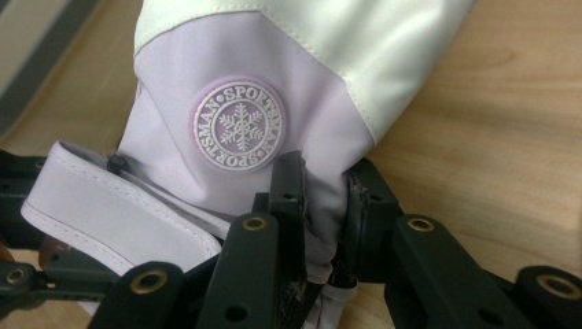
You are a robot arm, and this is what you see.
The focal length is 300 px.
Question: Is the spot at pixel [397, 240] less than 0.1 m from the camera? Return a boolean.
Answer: true

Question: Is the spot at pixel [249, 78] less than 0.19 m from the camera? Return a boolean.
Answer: true

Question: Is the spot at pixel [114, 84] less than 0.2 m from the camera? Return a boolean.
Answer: false

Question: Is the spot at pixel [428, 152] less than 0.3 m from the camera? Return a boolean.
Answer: true

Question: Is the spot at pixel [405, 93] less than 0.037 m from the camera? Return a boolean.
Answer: false

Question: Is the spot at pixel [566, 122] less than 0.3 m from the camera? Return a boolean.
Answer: true

